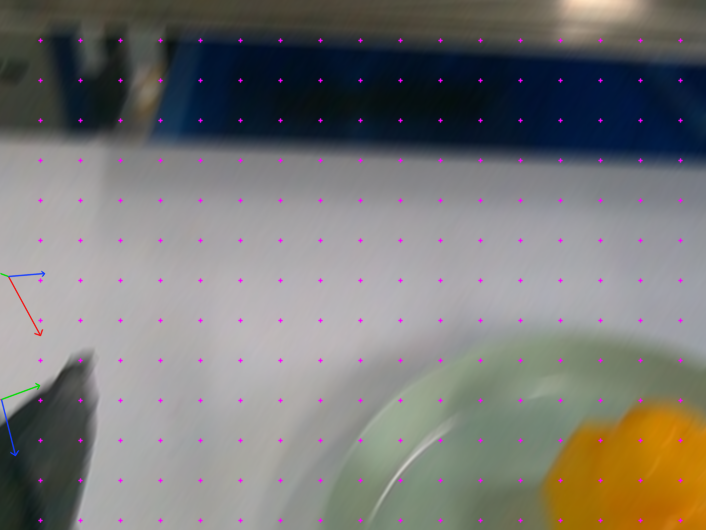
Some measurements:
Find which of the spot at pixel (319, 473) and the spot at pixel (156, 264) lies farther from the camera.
the spot at pixel (156, 264)
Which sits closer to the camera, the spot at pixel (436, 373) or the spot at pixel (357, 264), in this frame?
The spot at pixel (436, 373), it seems.
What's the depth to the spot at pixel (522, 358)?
Depth: 25.8 cm.
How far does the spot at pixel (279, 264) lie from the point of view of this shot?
About 29.6 cm from the camera.
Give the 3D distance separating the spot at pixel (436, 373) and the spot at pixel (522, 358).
Roughly 3.1 cm.
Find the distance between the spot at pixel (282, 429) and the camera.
It's roughly 24.7 cm from the lens.
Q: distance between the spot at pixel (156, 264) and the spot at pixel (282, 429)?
Around 8.5 cm.
